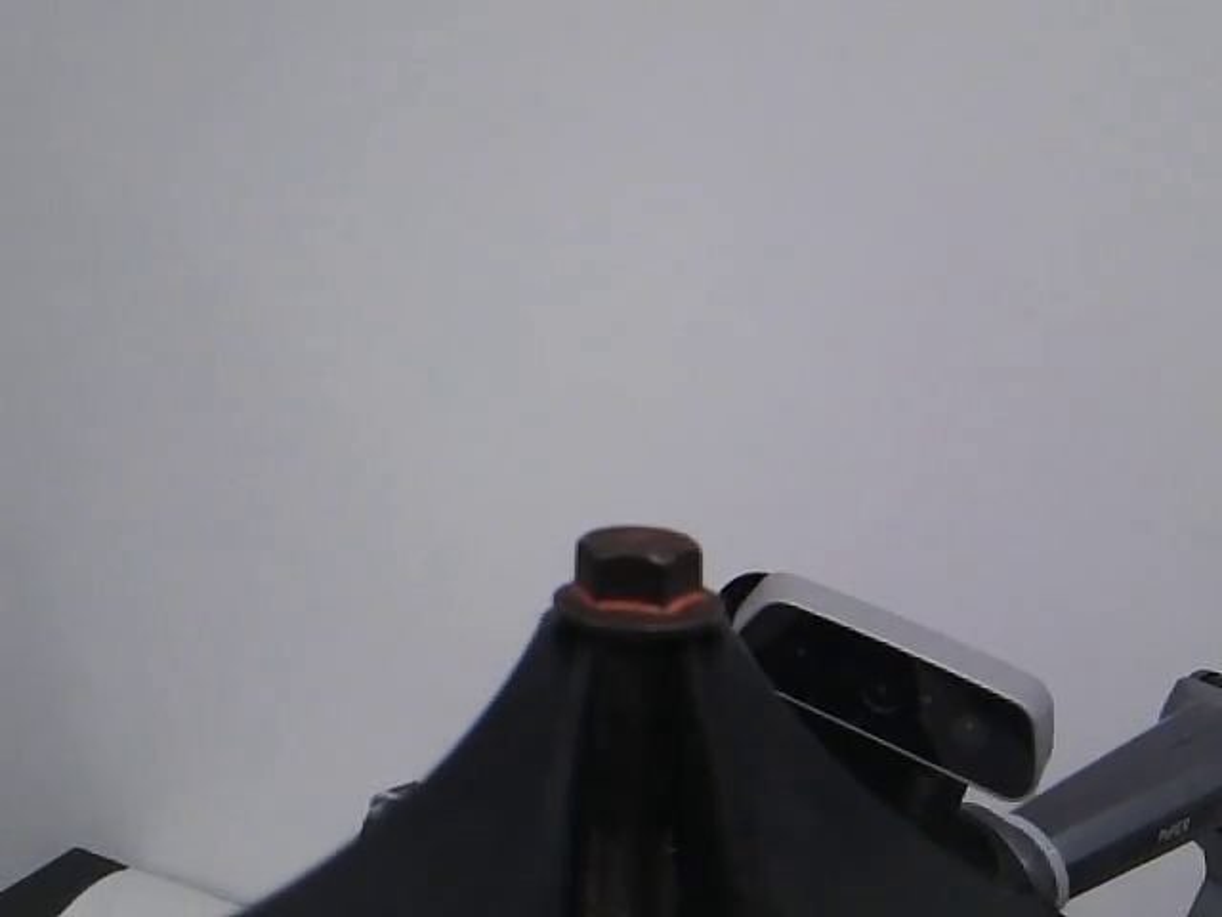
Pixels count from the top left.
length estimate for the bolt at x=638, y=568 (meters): 0.015
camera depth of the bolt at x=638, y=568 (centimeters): 10.9
